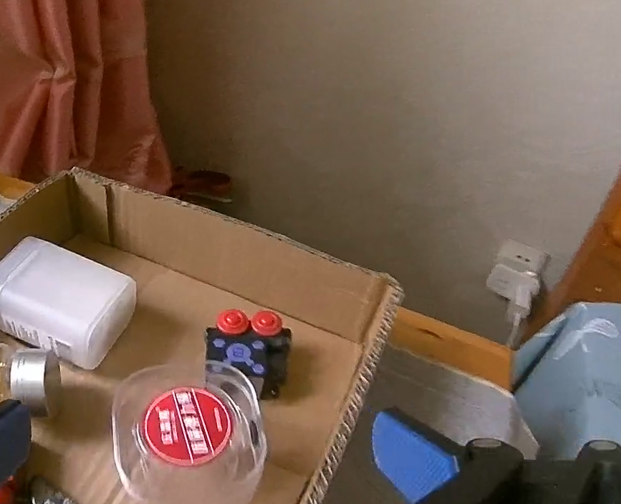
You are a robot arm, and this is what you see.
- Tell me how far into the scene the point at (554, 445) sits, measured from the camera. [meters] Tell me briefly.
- The point at (554, 445) sits about 0.53 meters away.
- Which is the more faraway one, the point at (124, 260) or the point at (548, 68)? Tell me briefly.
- The farther one is the point at (548, 68).
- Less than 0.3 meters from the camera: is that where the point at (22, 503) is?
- Yes
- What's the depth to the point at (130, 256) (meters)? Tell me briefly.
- It's roughly 0.38 meters from the lens.
